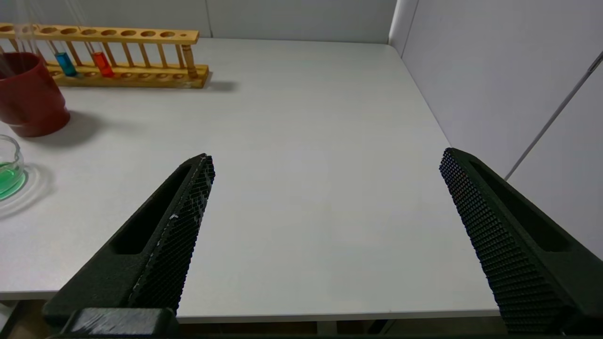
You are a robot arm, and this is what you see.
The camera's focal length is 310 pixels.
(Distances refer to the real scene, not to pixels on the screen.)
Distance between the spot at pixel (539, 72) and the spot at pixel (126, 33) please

0.552 meters

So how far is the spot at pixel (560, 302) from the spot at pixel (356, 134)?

0.414 meters

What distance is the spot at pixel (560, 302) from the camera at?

0.066 meters

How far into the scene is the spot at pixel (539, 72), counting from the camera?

0.304 meters

